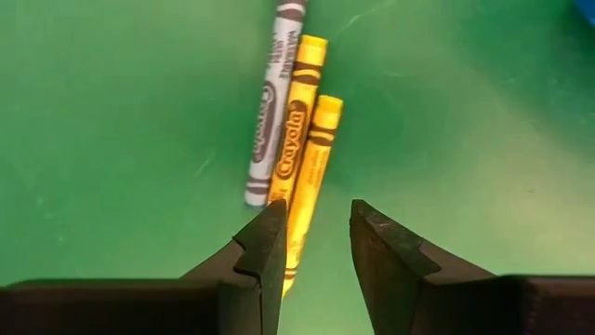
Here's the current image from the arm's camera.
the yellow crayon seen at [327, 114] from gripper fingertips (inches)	1.4
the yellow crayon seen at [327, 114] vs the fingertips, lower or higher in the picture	higher
